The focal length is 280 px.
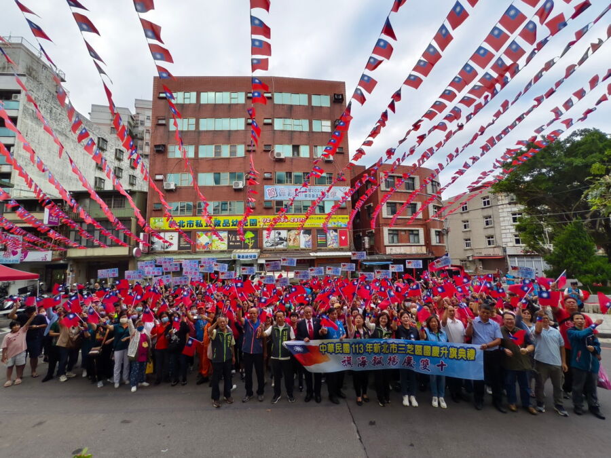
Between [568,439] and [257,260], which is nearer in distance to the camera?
[568,439]

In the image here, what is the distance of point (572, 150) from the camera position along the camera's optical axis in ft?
68.6

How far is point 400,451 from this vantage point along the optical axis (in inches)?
155

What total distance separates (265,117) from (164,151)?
10796 millimetres

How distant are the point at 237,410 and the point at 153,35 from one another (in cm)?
650

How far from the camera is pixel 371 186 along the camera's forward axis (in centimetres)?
2980

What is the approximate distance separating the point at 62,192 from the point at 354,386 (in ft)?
47.0

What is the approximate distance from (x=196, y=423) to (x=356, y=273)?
854 inches

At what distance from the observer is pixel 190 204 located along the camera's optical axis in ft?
89.4

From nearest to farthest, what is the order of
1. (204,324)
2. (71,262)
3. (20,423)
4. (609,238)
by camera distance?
(20,423)
(204,324)
(609,238)
(71,262)

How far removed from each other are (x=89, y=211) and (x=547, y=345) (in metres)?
33.4

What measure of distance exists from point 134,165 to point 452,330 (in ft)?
35.2

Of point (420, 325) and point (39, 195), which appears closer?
point (420, 325)

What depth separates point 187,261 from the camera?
15.4 metres

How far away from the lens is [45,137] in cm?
2934

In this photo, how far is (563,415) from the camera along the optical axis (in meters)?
4.75

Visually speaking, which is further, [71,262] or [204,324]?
[71,262]

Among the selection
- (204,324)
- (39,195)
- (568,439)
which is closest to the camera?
(568,439)

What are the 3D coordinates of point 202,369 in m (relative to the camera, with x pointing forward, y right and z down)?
(6.69, -2.45, 3.34)

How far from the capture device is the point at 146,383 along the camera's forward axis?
21.1 ft

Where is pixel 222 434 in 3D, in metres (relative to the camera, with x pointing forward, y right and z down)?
(4.42, -1.31, 3.23)

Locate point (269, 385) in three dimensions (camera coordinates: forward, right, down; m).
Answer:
(6.39, -0.83, 3.55)

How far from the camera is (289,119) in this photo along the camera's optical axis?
96.9ft
